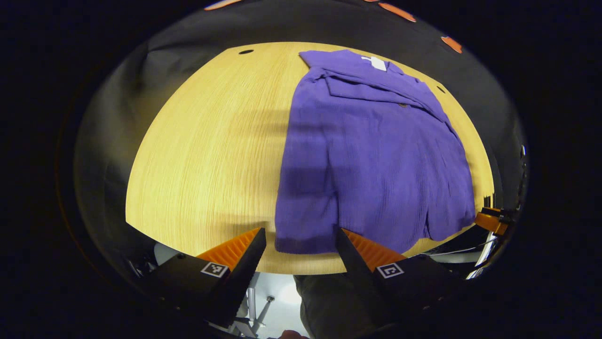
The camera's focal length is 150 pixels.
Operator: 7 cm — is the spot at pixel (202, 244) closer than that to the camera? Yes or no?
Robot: no
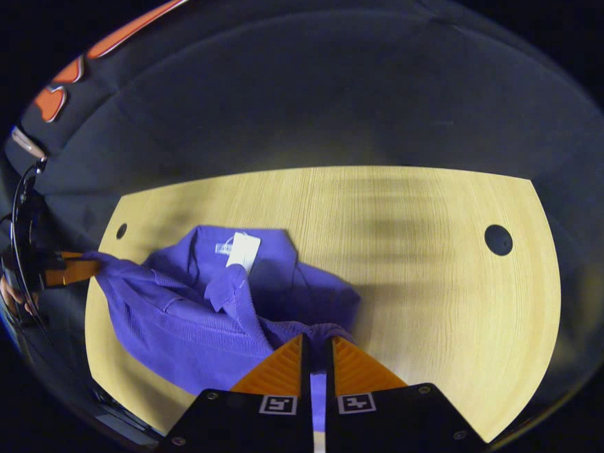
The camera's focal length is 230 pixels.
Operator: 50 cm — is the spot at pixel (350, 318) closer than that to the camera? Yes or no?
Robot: yes
